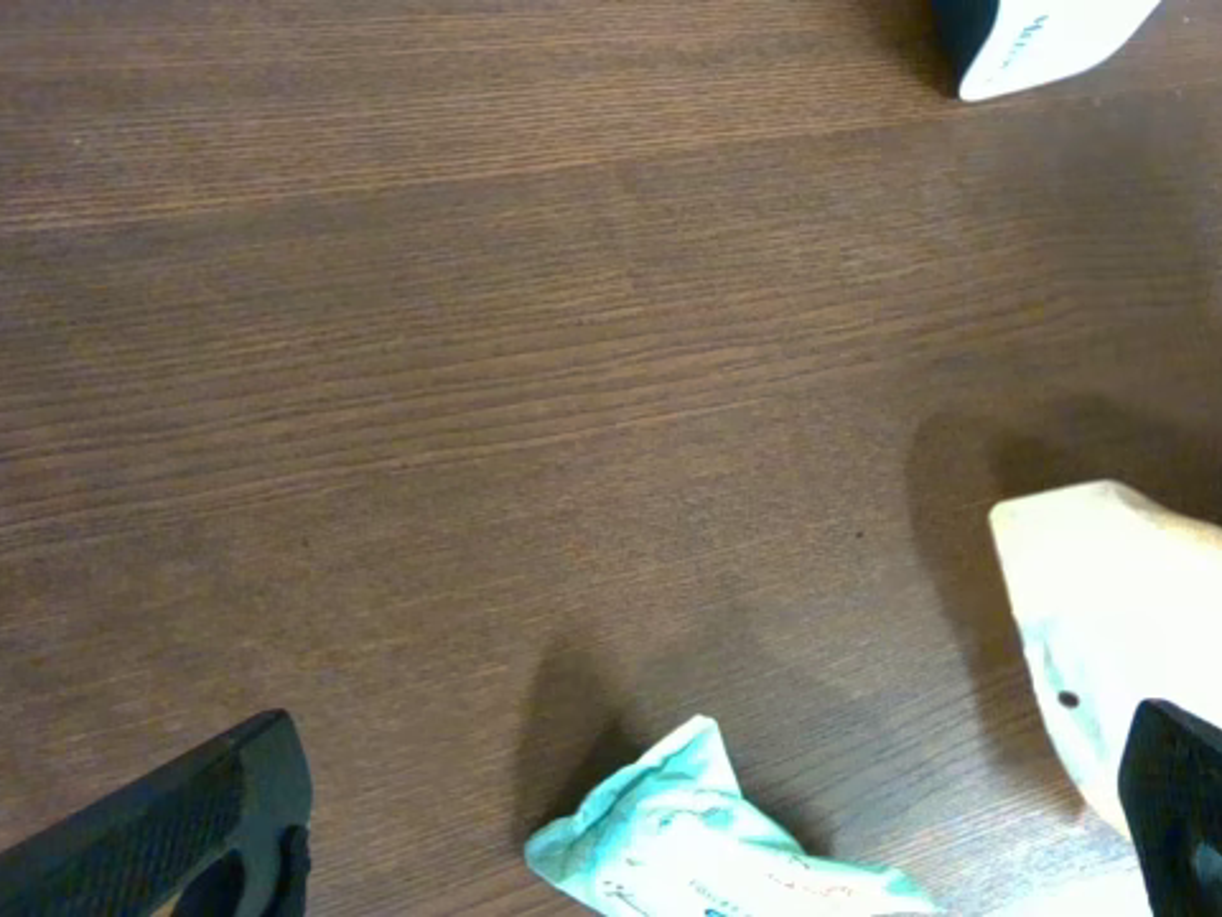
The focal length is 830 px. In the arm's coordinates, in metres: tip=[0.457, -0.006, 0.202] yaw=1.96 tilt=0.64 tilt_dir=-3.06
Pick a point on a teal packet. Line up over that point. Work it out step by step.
Teal packet: at (670, 849)
Going straight down, the gripper lands at: (586, 636)
Gap right in the picture ≈ 0.025 m
Gap up in the picture ≈ -0.064 m
Picture right, in the arm's axes = (cos(yaw), sin(yaw)) = (cos(1.96), sin(1.96)) = (-0.379, 0.925)
Picture up, in the arm's axes = (-sin(yaw), cos(yaw)) = (-0.925, -0.379)
Move = gap right × picture right + gap up × picture up = 0.025 × (-0.379, 0.925) + (-0.064) × (-0.925, -0.379) = (0.050, 0.047) m
Goal = tip + move = (0.457, -0.006) + (0.050, 0.047) = (0.507, 0.041) m
Distance to move = √(0.050² + 0.047²) = 0.069 m
Lined up before the move (within 0.02 m)? 0.069 ≥ 0.02, so no
